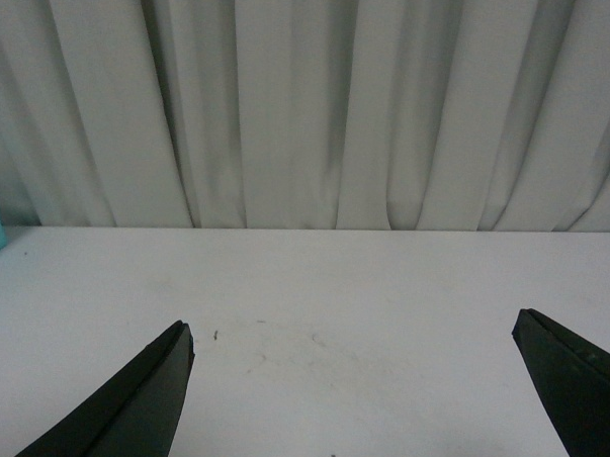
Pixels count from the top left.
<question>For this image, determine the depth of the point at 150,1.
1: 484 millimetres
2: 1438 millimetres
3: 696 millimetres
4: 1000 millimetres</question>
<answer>1</answer>
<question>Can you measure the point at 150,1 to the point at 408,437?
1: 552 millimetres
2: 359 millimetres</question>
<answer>1</answer>
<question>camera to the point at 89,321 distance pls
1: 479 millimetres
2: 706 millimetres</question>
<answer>1</answer>
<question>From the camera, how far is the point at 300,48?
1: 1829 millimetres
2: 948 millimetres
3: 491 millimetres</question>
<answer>3</answer>
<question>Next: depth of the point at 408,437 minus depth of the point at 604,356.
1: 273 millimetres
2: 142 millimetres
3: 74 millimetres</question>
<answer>1</answer>
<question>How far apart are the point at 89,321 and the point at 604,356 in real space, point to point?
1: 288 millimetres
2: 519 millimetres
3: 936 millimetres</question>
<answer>2</answer>
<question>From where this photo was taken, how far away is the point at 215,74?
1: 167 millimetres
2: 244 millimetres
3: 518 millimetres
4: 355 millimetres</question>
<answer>3</answer>
